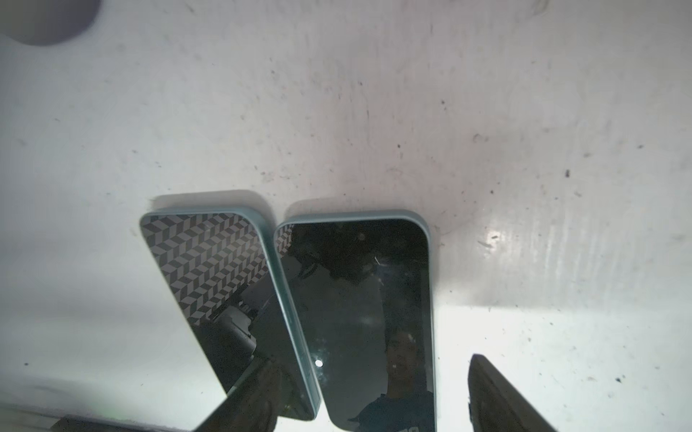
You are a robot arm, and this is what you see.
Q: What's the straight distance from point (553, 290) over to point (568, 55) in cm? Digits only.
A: 8.3
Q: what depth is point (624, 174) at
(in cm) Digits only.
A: 8.3
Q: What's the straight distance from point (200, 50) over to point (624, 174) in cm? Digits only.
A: 15.8
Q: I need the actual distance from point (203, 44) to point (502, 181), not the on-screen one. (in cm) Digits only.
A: 12.2
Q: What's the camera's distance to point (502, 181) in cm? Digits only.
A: 9.1
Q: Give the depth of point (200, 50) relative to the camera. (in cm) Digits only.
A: 9.1
